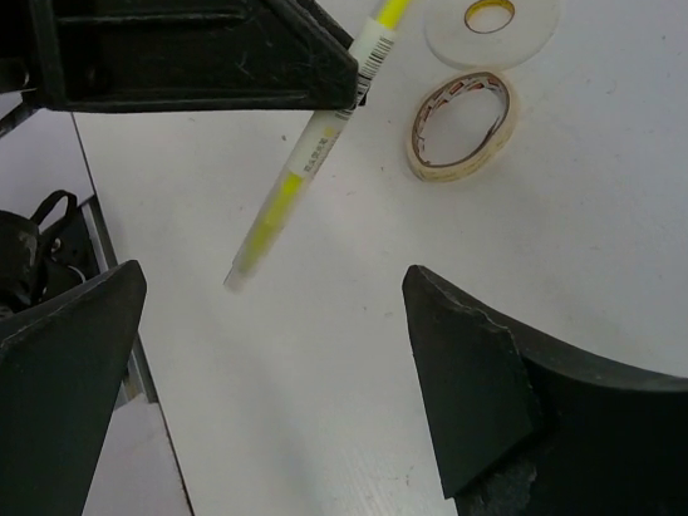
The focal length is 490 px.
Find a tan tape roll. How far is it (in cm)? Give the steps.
Position in the image: (482, 79)
Endpoints: (413, 170), (507, 83)
Size in the image = √((507 − 413)² + (170 − 83)²) = 128 px
Physical size ≈ 10.2 cm
Depth = focal length × physical size / size in the image = 490 × 10.2 / 128 = 39.0 cm
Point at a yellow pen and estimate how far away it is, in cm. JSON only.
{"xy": [370, 48], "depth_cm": 12.7}
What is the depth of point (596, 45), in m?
0.390
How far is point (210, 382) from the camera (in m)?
0.403
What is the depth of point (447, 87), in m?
0.414
